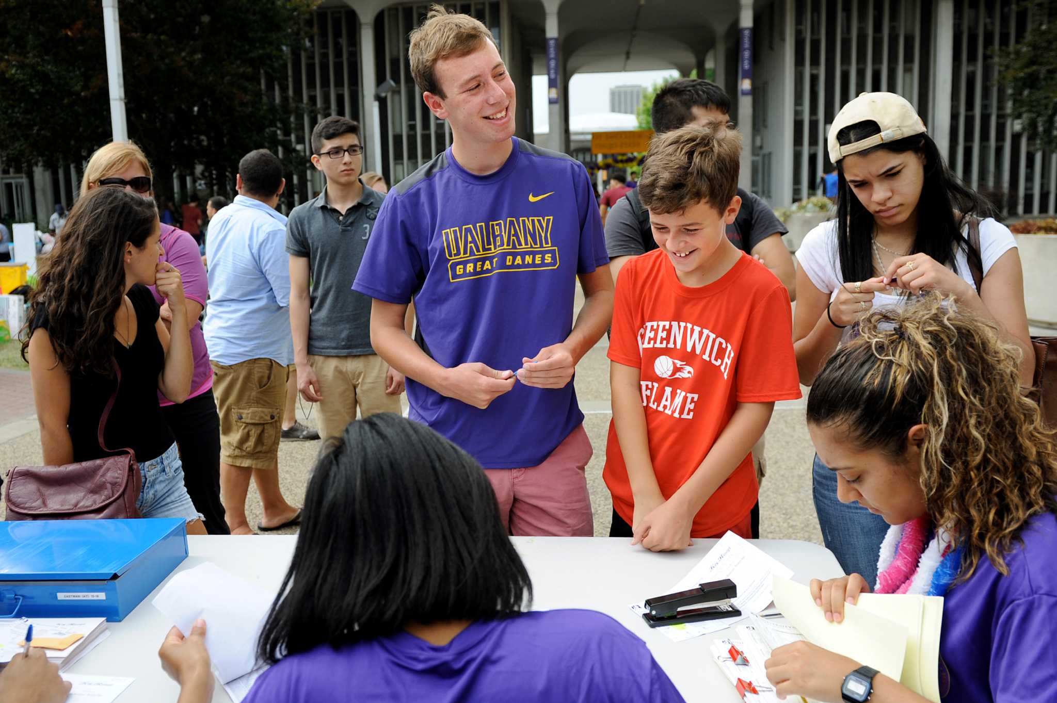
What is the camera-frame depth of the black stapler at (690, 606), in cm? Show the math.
Opposite edges: (643, 613), (734, 597)
True span across the line of sight: about 19.3 cm
Span in the image = sqrt((734 - 643)^2 + (613 - 597)^2) = 92 px
Focal length: about 850 px
Distance = focal length * true span / span in the image = 850 * 19.3 / 92 = 178.3 cm
